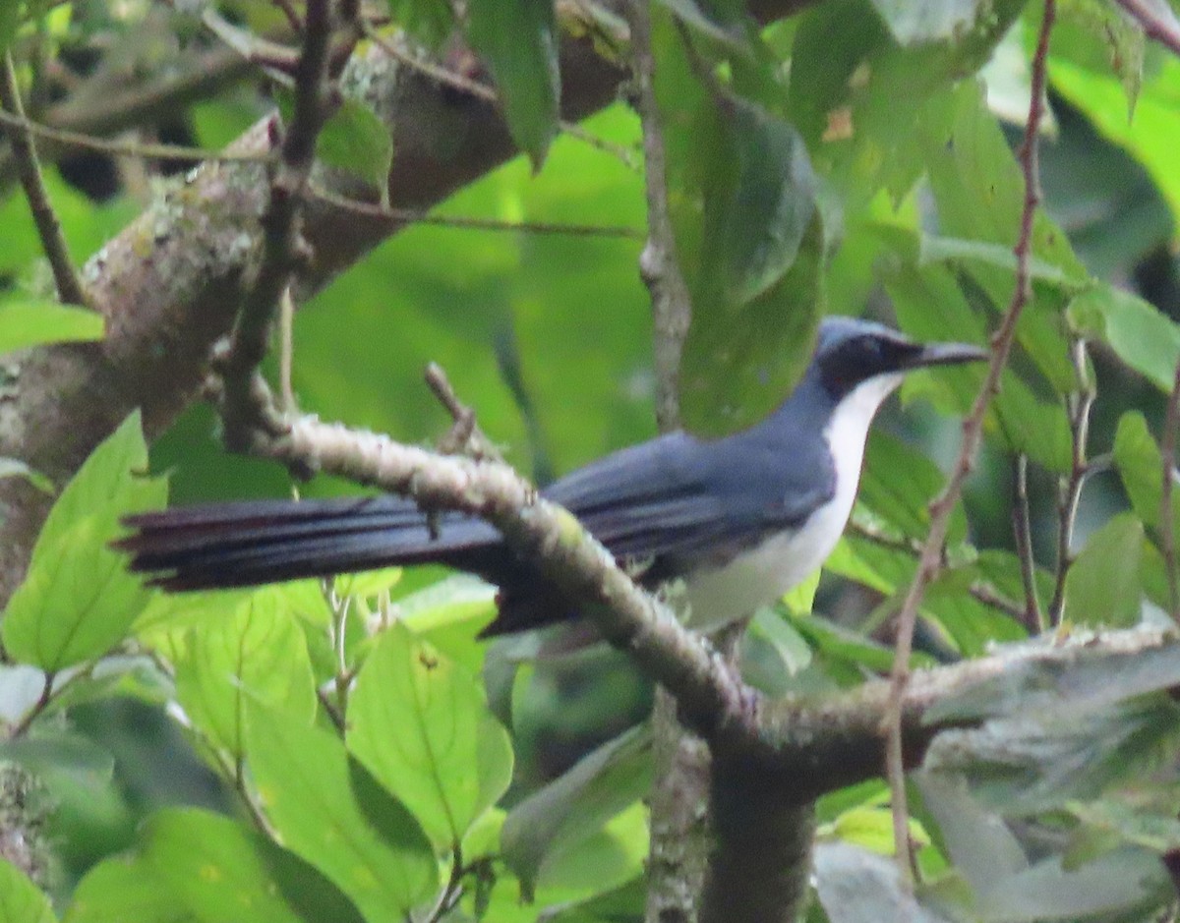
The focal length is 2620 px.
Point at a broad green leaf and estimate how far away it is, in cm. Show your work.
Pixel: (429, 735)
Endpoints: (379, 639), (473, 821)
Size in the image = √((473 − 379)² + (821 − 639)²) = 205 px
Real size ≈ 5.5 cm
Depth = focal length × real size / size in the image = 2620 × 5.5 / 205 = 70.3 cm
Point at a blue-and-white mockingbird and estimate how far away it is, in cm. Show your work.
Pixel: (619, 500)
Endpoints: (136, 565), (985, 353)
Size in the image = √((985 − 136)² + (565 − 353)²) = 875 px
Real size ≈ 29.0 cm
Depth = focal length × real size / size in the image = 2620 × 29.0 / 875 = 86.8 cm
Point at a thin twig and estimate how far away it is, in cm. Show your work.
Pixel: (471, 222)
Endpoints: (308, 196), (641, 239)
Size in the image = √((641 − 308)² + (239 − 196)²) = 336 px
Real size ≈ 8.4 cm
Depth = focal length × real size / size in the image = 2620 × 8.4 / 336 = 65.5 cm
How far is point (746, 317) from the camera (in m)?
0.57
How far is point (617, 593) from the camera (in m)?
0.63
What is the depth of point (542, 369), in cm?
111.7
